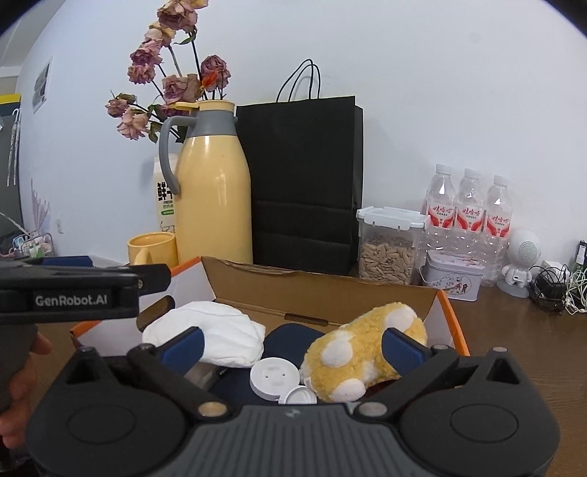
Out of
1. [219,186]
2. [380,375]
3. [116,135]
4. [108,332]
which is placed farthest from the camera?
[116,135]

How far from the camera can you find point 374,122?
0.489 metres

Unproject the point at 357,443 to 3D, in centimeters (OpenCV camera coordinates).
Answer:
(1.3, 3.5, 4.5)

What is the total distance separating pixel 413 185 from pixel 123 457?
582mm

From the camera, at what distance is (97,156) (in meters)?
0.839

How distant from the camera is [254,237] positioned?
55.2 cm

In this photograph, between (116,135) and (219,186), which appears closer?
(219,186)

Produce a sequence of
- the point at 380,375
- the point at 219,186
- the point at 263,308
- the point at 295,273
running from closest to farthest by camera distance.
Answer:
the point at 380,375 → the point at 295,273 → the point at 263,308 → the point at 219,186

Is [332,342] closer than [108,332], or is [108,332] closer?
[332,342]

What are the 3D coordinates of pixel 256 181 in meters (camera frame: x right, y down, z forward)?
(-0.073, -0.166, 0.520)

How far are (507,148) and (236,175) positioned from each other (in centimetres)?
53.9

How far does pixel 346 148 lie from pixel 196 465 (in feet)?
1.507

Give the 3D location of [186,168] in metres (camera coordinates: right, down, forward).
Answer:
(-0.167, -0.152, 0.386)

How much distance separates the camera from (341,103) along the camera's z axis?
0.396 meters

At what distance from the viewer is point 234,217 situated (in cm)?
43.3

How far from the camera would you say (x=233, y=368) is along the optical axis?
0.221 m

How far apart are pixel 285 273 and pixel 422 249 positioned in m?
0.276

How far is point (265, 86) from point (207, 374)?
608mm

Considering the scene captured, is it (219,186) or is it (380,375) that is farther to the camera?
(219,186)

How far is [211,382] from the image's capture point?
21.7cm

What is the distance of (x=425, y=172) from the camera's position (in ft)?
1.593

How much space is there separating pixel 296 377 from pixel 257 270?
0.178 meters

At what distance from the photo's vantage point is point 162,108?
16.47 inches
